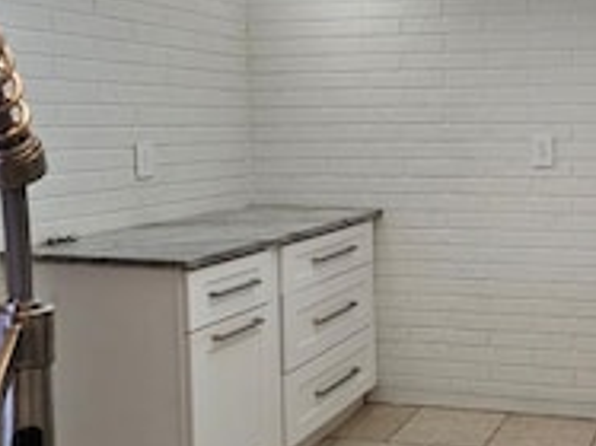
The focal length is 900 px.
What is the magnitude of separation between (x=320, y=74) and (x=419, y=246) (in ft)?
2.87

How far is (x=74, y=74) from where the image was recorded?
3295mm

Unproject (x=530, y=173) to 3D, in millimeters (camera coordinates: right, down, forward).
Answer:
(971, -206, 3668)

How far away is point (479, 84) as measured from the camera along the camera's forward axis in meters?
3.72

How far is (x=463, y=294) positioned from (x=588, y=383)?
65cm

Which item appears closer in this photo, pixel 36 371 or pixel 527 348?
pixel 36 371

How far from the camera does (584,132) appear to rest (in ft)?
11.6

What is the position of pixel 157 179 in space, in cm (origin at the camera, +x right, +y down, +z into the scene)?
(-50, -17, 367)

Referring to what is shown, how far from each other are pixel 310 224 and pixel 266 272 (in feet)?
1.45

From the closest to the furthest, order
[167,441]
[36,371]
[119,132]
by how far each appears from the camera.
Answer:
[36,371]
[167,441]
[119,132]

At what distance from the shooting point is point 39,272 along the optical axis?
3.02 metres

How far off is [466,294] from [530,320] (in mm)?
299

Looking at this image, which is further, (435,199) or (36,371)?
(435,199)

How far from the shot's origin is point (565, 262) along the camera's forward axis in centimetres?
364

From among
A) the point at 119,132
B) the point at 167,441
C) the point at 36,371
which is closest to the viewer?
the point at 36,371

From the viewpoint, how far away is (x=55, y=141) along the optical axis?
10.5ft

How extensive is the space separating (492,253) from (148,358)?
1.57m

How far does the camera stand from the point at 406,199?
3.94 meters

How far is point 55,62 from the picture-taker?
3.22 metres

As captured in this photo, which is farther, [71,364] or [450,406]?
[450,406]

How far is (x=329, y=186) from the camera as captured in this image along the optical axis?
4103 mm

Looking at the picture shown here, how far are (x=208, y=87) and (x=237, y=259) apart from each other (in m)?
1.21

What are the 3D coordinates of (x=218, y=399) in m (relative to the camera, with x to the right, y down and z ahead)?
(-0.22, 0.54, 2.91)
